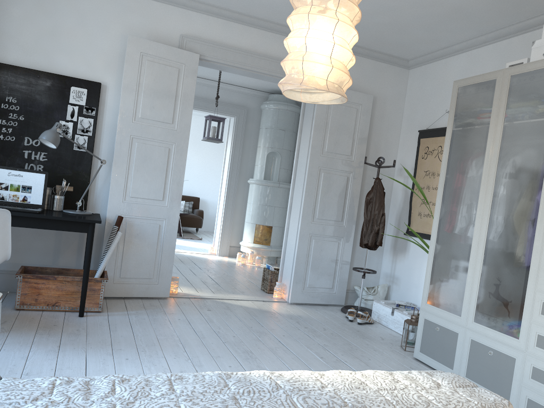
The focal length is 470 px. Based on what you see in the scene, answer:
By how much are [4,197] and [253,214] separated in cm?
428

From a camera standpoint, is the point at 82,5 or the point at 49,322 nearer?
the point at 49,322

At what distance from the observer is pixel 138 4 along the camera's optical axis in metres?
4.27

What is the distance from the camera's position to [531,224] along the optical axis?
473 cm

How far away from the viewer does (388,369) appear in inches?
132

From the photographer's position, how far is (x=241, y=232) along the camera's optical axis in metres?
8.02

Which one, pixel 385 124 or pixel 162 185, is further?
pixel 385 124

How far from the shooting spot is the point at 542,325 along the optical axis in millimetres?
2714

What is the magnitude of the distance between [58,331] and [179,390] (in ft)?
8.01

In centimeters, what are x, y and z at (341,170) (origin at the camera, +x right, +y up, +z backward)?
(75, 46, -508)

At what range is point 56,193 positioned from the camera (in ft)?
12.9

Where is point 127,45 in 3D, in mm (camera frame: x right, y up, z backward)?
(-1262, 1453, -4106)

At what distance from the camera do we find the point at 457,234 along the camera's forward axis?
582 centimetres

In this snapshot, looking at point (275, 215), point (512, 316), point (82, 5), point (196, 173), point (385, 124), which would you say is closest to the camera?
point (82, 5)

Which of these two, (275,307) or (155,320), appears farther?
(275,307)

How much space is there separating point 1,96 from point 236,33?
7.15 ft

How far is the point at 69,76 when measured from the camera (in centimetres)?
407

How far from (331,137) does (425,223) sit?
132 cm

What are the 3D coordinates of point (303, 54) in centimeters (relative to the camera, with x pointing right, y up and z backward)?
(14, 67, -201)

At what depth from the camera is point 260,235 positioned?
752 cm

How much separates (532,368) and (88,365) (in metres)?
2.59

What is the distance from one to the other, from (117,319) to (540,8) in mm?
4069

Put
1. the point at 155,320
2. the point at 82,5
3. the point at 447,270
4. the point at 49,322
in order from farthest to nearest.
the point at 447,270
the point at 82,5
the point at 155,320
the point at 49,322
